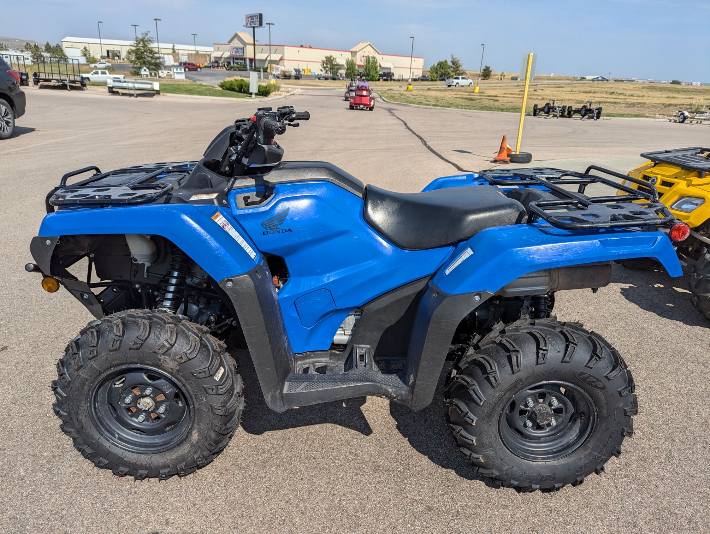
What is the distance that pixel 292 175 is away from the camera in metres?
2.57

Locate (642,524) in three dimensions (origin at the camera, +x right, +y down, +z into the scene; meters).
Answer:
(1.43, 1.29, 2.43)

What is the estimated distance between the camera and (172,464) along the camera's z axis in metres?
2.58

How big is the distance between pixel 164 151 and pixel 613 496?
11456 millimetres

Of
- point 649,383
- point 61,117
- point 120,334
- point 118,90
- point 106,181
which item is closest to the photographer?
point 120,334

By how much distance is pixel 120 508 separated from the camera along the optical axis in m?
2.46

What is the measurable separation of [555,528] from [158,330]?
2212mm

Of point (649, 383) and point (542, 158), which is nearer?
point (649, 383)

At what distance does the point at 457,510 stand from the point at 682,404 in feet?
6.45

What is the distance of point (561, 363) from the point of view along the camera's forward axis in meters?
2.43

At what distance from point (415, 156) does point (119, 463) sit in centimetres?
1104

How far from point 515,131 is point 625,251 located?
60.6 ft

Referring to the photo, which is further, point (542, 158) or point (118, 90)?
point (118, 90)

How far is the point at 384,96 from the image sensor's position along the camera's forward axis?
43250mm

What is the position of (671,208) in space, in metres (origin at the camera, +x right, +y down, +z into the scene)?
(3.11, -0.58, 4.80)

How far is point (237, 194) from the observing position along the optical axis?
2561mm

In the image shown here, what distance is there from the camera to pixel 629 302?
5.03 metres

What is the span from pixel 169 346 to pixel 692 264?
483cm

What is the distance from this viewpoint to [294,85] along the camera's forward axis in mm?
60281

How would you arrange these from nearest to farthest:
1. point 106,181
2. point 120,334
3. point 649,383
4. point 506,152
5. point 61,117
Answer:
point 120,334, point 106,181, point 649,383, point 506,152, point 61,117

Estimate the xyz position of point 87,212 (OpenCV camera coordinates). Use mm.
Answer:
(-1373, -280, 2506)

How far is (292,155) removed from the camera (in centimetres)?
1160

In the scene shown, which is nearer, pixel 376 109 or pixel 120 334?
pixel 120 334
